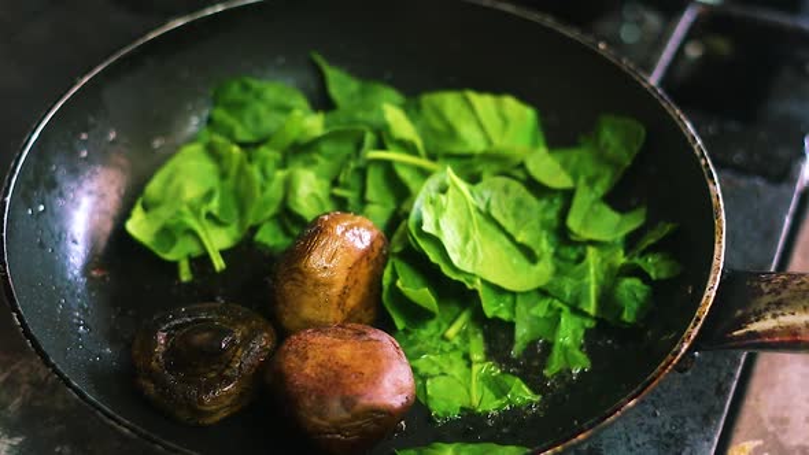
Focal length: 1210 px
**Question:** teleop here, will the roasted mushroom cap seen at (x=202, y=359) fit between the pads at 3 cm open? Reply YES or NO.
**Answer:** NO.

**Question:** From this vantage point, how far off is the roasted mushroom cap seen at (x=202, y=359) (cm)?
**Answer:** About 38.7 cm.

